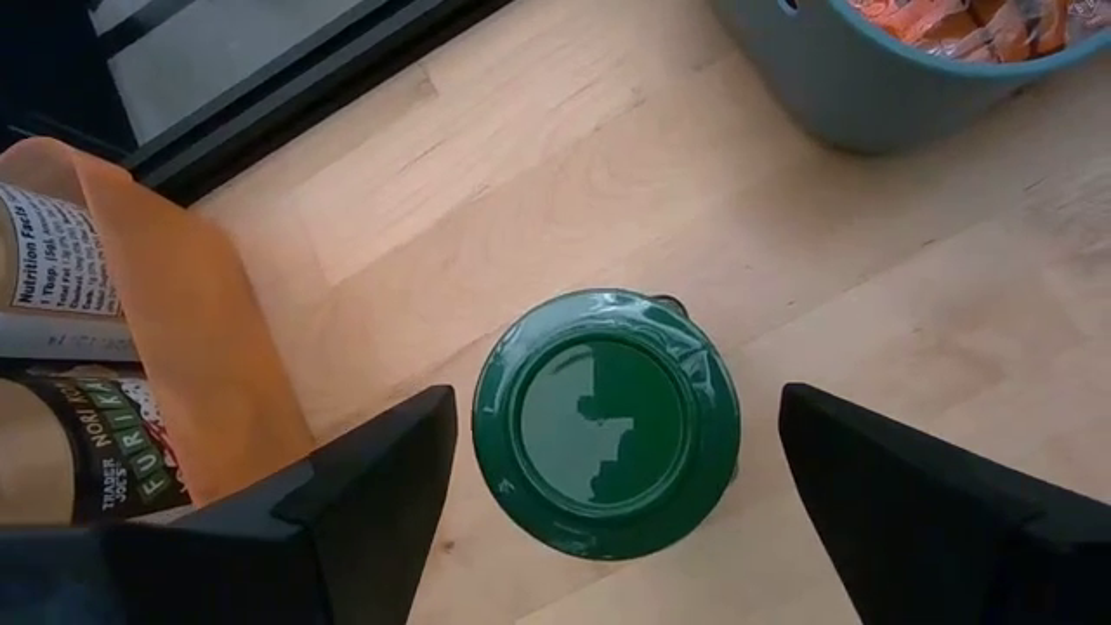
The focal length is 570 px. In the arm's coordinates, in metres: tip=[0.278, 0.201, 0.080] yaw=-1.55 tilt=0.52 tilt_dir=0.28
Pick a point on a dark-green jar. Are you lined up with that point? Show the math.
Dark-green jar: at (606, 422)
Spot straight below the gripper: (611, 415)
Gap right in the image ≈ 0.001 m
Gap up in the image ≈ -0.001 m
Image right, in the arm's axes = (cos(yaw), sin(yaw)) = (cos(-1.55), sin(-1.55)) = (0.021, -1.000)
Image up, in the arm's axes = (-sin(yaw), cos(yaw)) = (1.000, 0.021)
Move = gap right × image right + gap up × image up = 0.001 × (0.021, -1.000) + (-0.001) × (1.000, 0.021) = (-0.001, -0.001) m
New position = tip + move = (0.278, 0.201) + (-0.001, -0.001) = (0.277, 0.200) m
Distance to move = √((-0.001)² + (-0.001)²) = 0.001 m
Lined up (within 0.02 m)? 0.001 < 0.02, so yes
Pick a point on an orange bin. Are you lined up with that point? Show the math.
Orange bin: at (174, 330)
Spot straight below the gripper: (611, 415)
Gap right in the image ≈ -0.137 m
Gap up in the image ≈ 0.024 m
Image right, in the arm's axes = (cos(yaw), sin(yaw)) = (cos(-1.55), sin(-1.55)) = (0.021, -1.000)
Image up, in the arm's axes = (-sin(yaw), cos(yaw)) = (1.000, 0.021)
Move = gap right × image right + gap up × image up = -0.137 × (0.021, -1.000) + 0.024 × (1.000, 0.021) = (0.021, 0.138) m
New position = tip + move = (0.278, 0.201) + (0.021, 0.138) = (0.299, 0.339) m
Distance to move = √(0.021² + 0.138²) = 0.140 m
Lined up (within 0.02 m)? 0.140 ≥ 0.02, so no
